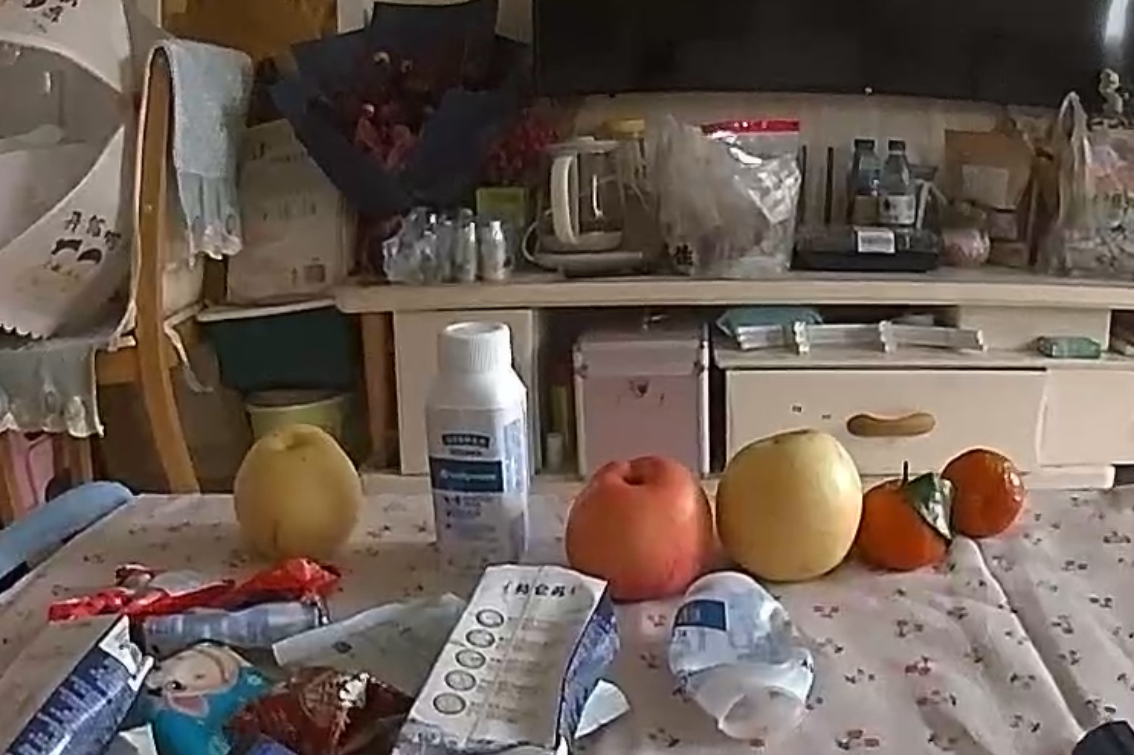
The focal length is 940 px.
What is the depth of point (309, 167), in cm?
156.5
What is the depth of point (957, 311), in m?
1.565
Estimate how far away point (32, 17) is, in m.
1.021
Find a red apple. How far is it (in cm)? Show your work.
Position in the image: (641, 523)
Edge pixels: (567, 528), (713, 528)
Apparent span = 713 - 567 = 146 px
Actual span ≈ 7.4 cm
Distance = focal length · actual span / apparent span = 940 · 7.4 / 146 = 47.6 cm
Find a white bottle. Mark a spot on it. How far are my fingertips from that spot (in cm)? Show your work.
Where the fingertips would meet: at (703, 737), depth ≈ 12.9 cm
White bottle: at (480, 462), depth ≈ 49.1 cm
Forward = object depth - fingertip depth = 49.1 - 12.9 = 36.2 cm
Right of the fingertips ≈ -11.6 cm
Down from the fingertips ≈ -4.4 cm
Distance = √(forward² + right² + down²) = √(36.2² + (-11.6)² + (-4.4)²) = 38.3 cm
